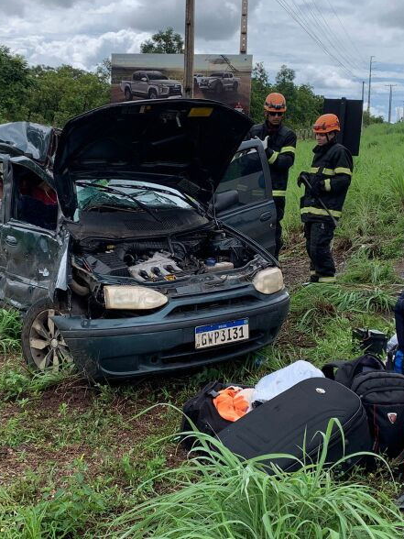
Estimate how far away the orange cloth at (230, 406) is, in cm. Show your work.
Endpoints: (212, 402), (251, 402)
Actual span ≈ 21.3 cm
Apparent span = 251 − 212 = 39 px
Focal length ≈ 650 px
Depth = focal length × actual span / apparent span = 650 × 21.3 / 39 = 355.0 cm
